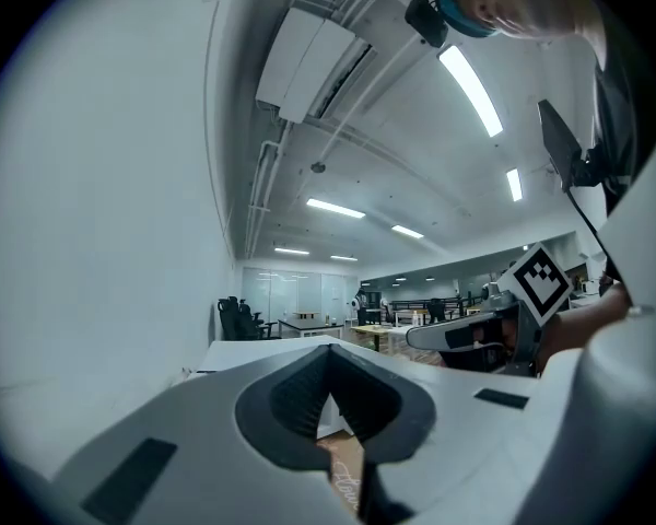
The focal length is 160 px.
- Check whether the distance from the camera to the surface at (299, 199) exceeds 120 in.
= yes
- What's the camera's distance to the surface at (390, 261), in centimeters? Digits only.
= 540.8
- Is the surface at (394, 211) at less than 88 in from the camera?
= no
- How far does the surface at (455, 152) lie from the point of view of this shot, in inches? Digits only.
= 83.8
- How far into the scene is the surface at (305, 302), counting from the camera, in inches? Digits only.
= 211.2
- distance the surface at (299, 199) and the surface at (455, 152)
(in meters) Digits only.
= 3.423
